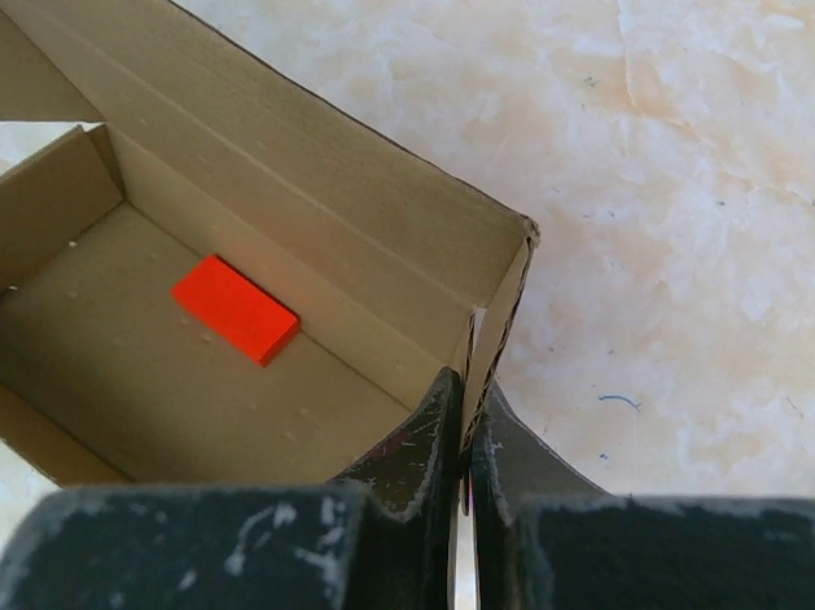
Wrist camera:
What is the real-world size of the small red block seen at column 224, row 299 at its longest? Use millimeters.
51 mm
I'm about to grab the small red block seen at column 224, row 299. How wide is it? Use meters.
0.026 m
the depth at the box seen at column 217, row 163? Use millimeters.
176 mm
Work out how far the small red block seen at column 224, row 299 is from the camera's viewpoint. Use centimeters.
24.3 cm
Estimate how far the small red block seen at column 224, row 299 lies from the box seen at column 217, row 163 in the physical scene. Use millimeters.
85 mm
